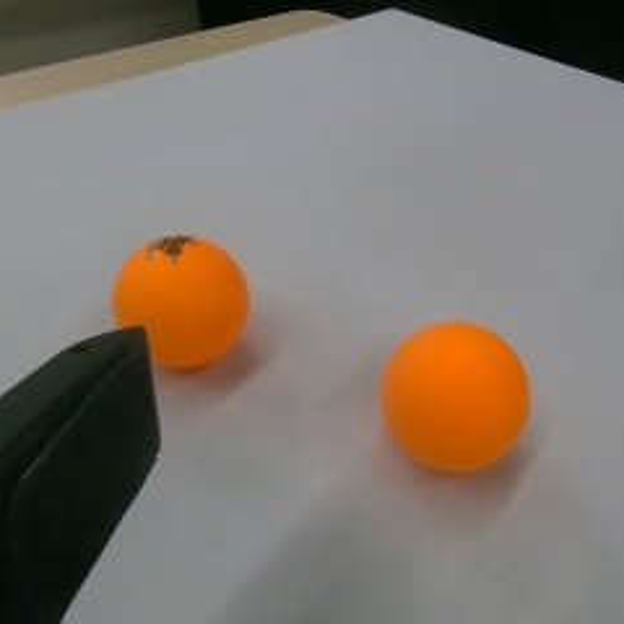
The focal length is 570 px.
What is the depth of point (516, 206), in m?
0.268
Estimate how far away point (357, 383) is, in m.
0.182
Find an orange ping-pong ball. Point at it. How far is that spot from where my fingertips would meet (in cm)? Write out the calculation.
Where the fingertips would meet: pixel (409, 349), depth ≈ 11.4 cm
Orange ping-pong ball: pixel (456, 391), depth ≈ 13.7 cm
Ahead = object depth - fingertip depth = 13.7 - 11.4 = 2.3 cm
Right of the fingertips ≈ 1.3 cm
Down from the fingertips ≈ 1.2 cm
Straight-line distance = √(ahead² + right² + down²) = √(2.3² + 1.3² + 1.2²) = 2.9 cm
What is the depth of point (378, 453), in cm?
16.3
